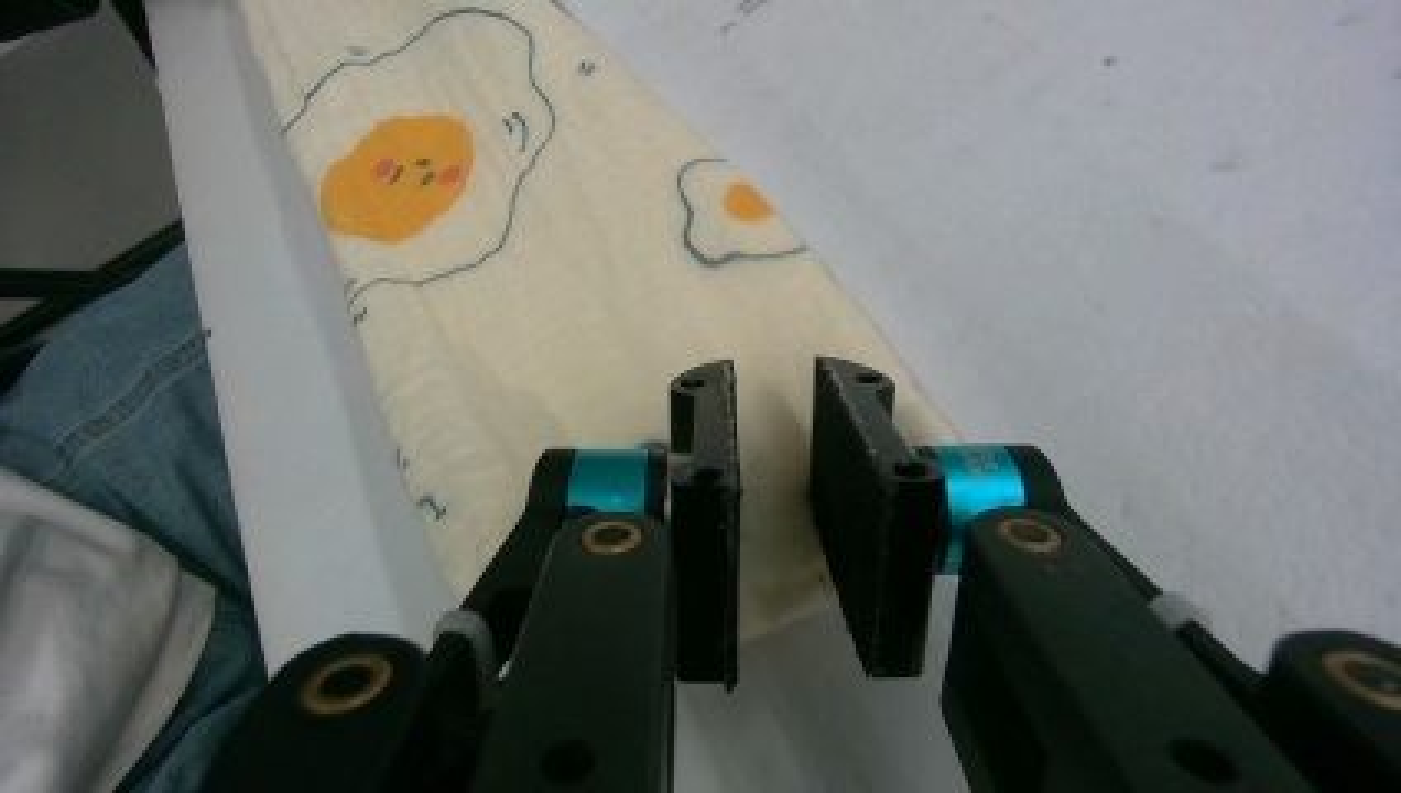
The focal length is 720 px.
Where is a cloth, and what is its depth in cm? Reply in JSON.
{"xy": [569, 259], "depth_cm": 15.4}
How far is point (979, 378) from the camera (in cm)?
11.6
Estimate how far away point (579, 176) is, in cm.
16.5
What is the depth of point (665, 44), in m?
0.179
